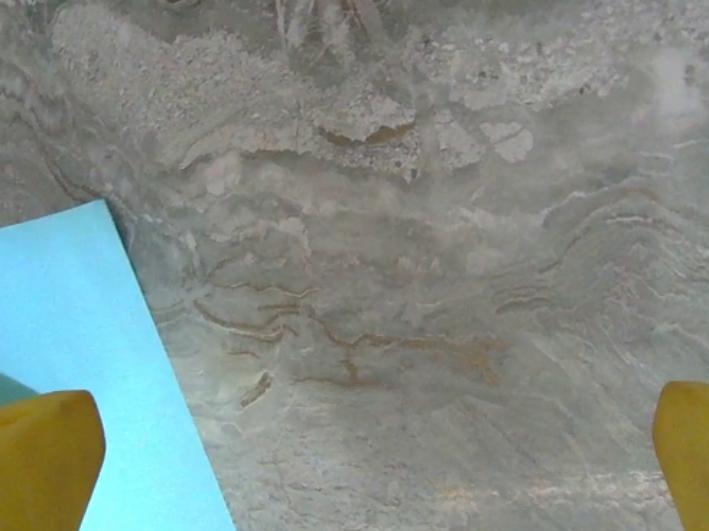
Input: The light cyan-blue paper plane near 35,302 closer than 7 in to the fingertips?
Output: No.
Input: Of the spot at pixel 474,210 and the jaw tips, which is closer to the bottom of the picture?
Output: The jaw tips.
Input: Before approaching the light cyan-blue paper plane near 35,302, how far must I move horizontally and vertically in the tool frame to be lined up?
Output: 7.2 in to the left, 4.2 in down.
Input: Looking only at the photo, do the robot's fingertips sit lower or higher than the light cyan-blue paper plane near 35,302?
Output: Lower.
